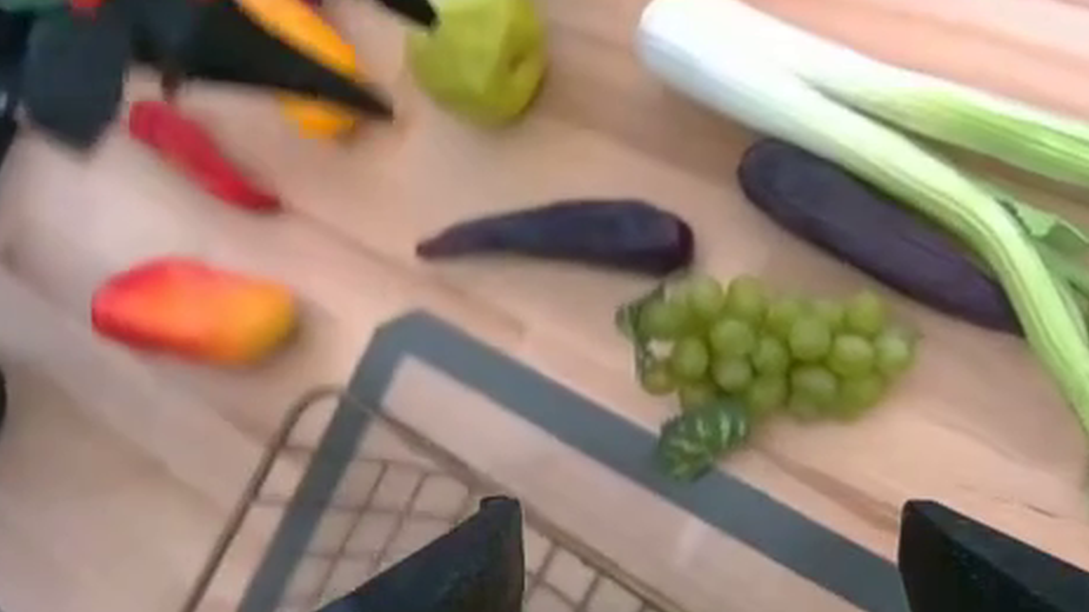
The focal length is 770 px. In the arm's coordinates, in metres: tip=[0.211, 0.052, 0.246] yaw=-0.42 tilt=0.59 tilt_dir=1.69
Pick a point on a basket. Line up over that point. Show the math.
Basket: at (375, 476)
Going straight down, the gripper lands at: (862, 516)
Gap right in the image ~ -0.269 m
Gap up in the image ~ 0.021 m
Image right, in the arm's axes = (cos(yaw), sin(yaw)) = (cos(-0.42), sin(-0.42)) = (0.913, -0.408)
Image up, in the arm's axes = (-sin(yaw), cos(yaw)) = (0.408, 0.913)
Move = gap right * image right + gap up * image up = -0.269 * (0.913, -0.408) + 0.021 * (0.408, 0.913) = (-0.237, 0.129) m
New position = tip + move = (0.211, 0.052) + (-0.237, 0.129) = (-0.026, 0.181) m
Length of the move = sqrt((-0.237)**2 + 0.129**2) = 0.270 m
Lined up to begin with (within 0.02 m)? 0.270 >= 0.02, so no
